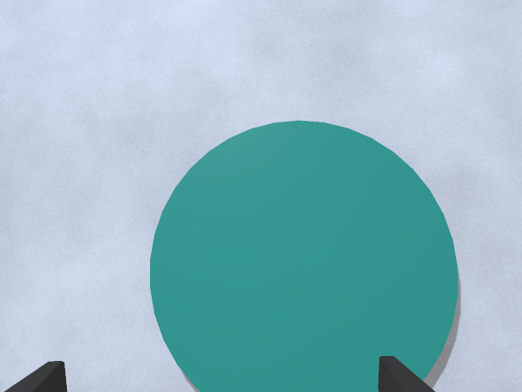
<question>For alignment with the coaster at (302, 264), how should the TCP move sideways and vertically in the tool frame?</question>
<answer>Right by 1.0 inches, up by 0.9 inches.</answer>
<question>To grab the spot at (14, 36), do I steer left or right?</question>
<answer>Left.</answer>
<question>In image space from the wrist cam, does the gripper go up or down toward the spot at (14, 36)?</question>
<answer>Up.</answer>
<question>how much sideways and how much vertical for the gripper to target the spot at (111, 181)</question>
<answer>Left by 1.8 inches, up by 1.9 inches.</answer>
